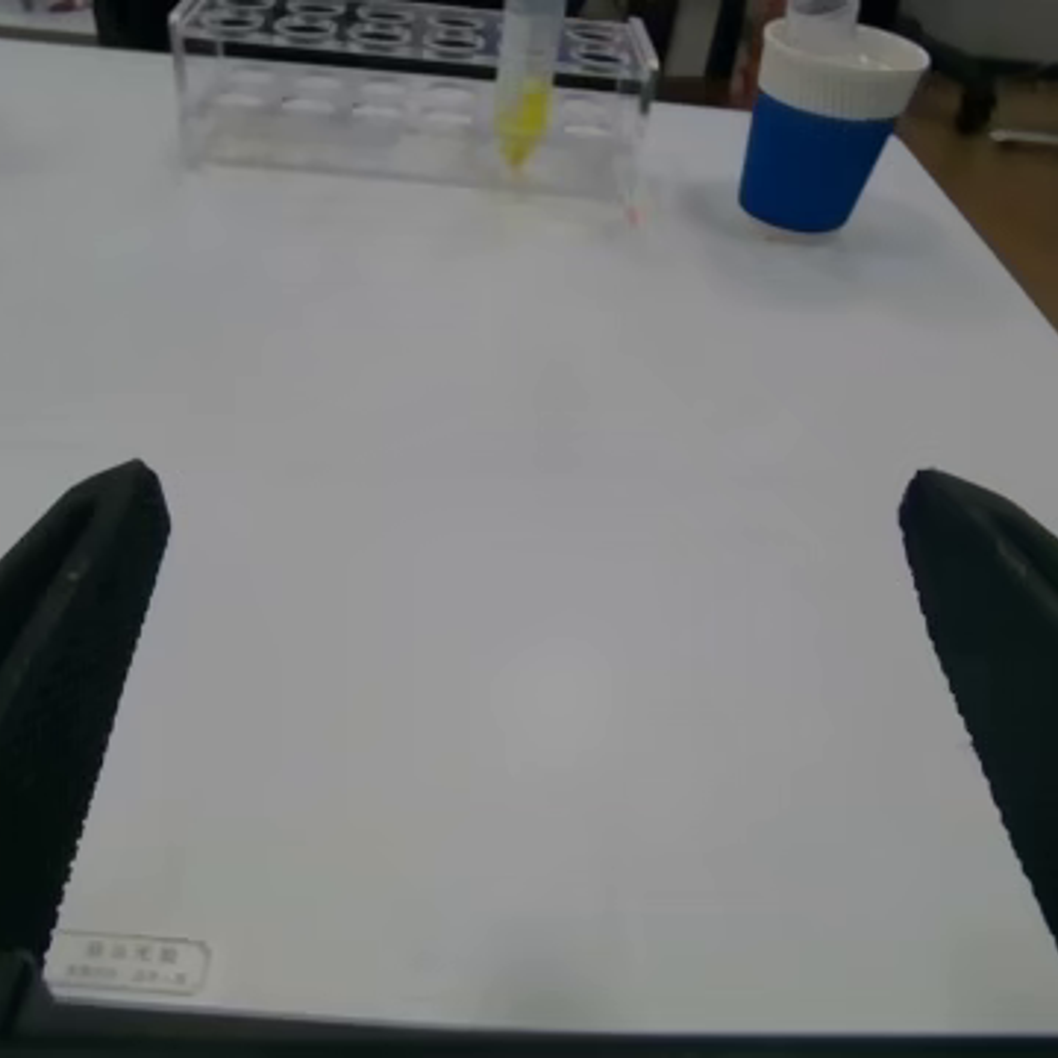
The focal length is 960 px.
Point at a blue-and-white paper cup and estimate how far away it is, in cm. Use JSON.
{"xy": [833, 98], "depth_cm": 43.8}
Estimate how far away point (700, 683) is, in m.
0.278
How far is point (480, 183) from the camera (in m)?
0.511
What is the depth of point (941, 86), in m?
3.054
